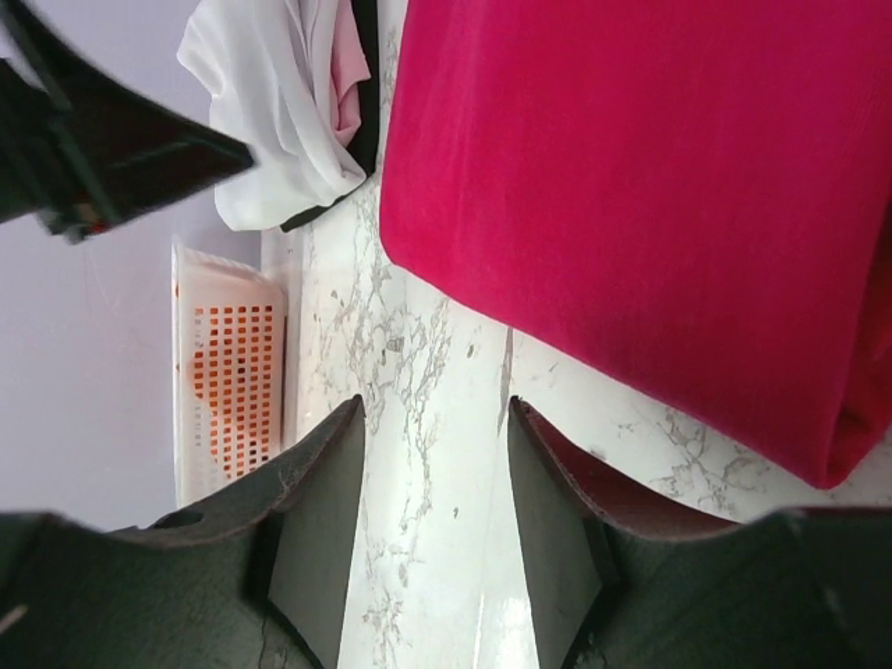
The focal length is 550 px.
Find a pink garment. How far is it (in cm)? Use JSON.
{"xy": [349, 59], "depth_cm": 33.2}
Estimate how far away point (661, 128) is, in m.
0.120
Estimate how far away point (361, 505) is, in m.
0.379
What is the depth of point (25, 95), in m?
0.237
